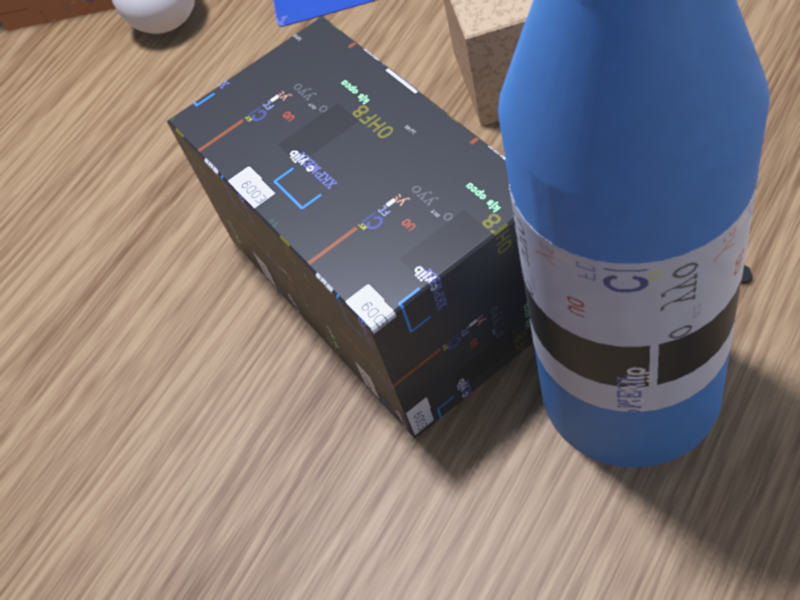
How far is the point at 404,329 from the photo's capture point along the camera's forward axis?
29.6 cm

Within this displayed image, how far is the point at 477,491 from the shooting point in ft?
1.080

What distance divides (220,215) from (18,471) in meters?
0.121

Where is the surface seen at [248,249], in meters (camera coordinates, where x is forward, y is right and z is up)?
(0.385, -0.058, 0.020)

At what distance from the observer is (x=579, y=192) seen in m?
0.214

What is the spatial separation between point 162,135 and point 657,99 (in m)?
0.303

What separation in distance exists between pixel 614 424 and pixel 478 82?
0.161 metres

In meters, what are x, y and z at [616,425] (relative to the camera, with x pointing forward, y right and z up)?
(0.300, 0.065, -0.038)

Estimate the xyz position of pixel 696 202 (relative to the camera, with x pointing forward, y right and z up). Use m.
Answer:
(0.214, 0.064, 0.021)

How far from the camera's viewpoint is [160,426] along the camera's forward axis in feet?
1.203

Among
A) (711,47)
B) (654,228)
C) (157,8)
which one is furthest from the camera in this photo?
(157,8)

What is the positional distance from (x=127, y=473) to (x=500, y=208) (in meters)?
0.167

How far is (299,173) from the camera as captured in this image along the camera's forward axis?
32.4 centimetres

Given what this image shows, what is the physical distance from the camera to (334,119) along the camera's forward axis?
0.334 m

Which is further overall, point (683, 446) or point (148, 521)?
point (148, 521)

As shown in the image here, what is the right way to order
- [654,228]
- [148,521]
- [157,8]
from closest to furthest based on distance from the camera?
1. [654,228]
2. [148,521]
3. [157,8]

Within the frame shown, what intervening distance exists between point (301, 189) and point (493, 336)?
0.080m

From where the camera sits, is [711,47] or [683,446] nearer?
[711,47]

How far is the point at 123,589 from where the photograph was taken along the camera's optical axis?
1.096ft

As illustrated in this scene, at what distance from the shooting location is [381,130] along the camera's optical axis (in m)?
0.327

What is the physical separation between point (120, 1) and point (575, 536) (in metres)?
0.322

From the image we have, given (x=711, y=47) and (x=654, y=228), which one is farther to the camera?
(x=654, y=228)

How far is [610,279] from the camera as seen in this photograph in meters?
0.236
